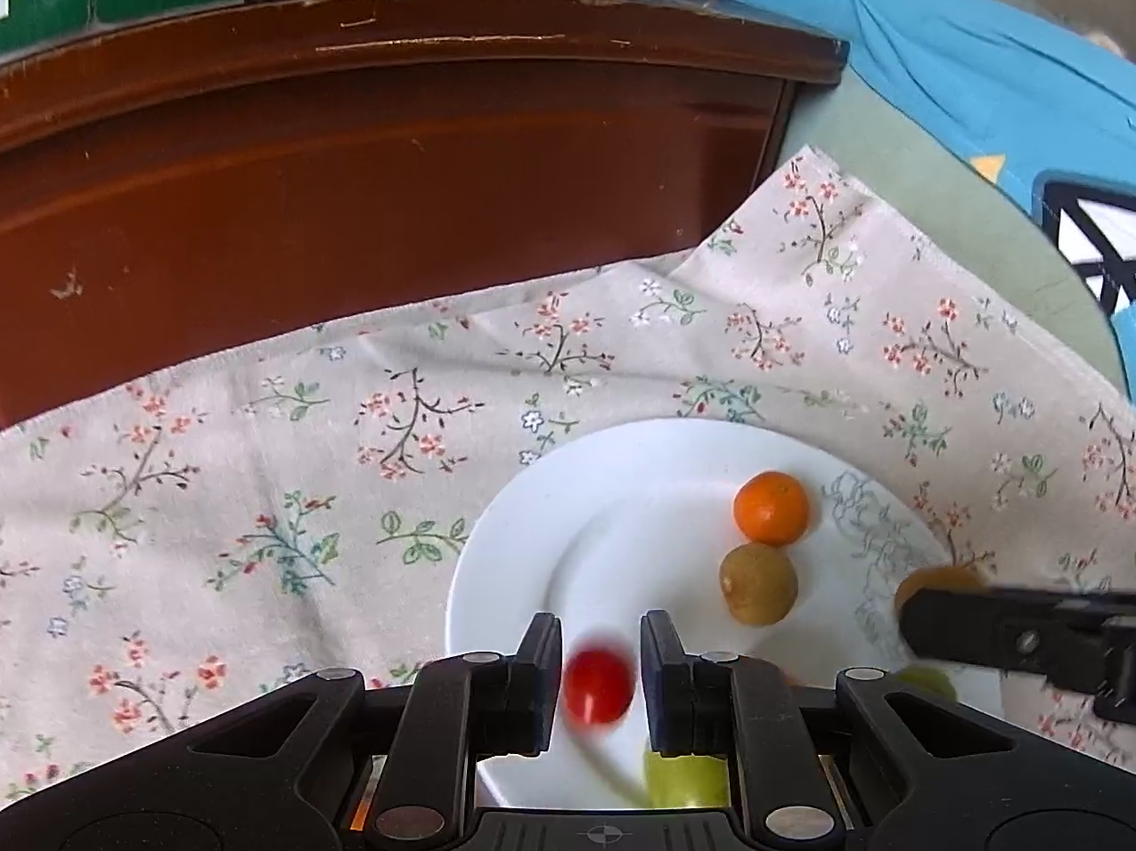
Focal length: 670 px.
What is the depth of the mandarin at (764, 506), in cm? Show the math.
True span ≈ 3.1 cm
Endpoints: (734, 500), (811, 517)
Span in pixels = √((811 - 734)² + (517 - 500)²) = 79 px
Depth = focal length × true span / span in pixels = 670 × 3.1 / 79 = 26.3 cm
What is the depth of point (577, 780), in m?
0.174
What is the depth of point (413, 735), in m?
0.080
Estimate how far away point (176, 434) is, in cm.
23.7
